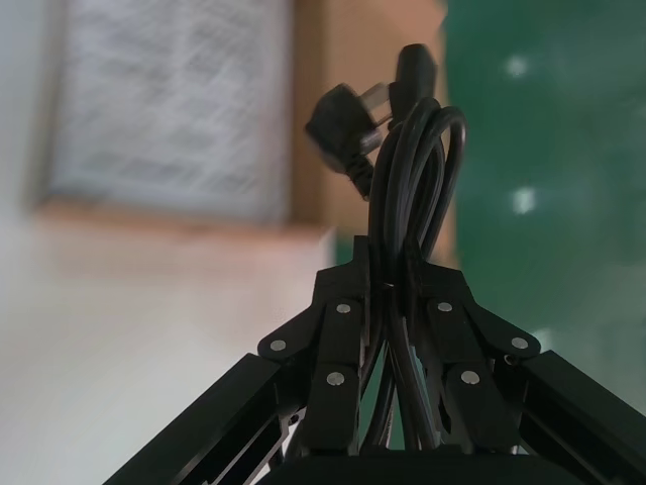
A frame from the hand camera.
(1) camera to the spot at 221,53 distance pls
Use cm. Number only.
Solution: 34.0
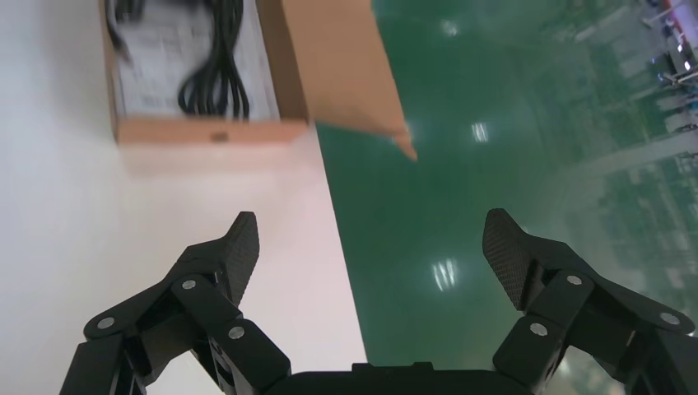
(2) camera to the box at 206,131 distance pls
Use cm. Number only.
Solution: 34.8
